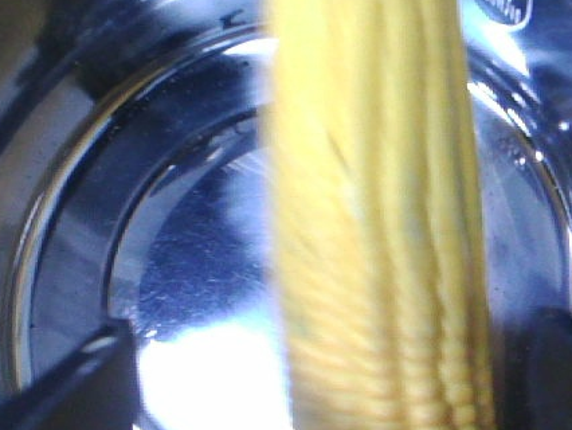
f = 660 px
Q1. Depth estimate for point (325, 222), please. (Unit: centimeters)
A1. 11.3 centimeters

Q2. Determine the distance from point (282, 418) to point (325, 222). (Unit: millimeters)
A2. 101 millimeters

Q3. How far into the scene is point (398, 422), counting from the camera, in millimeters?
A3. 111 millimeters

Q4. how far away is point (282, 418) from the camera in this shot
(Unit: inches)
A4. 7.7 inches

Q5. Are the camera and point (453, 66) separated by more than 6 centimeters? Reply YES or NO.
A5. YES

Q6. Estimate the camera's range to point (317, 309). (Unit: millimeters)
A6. 115 millimeters

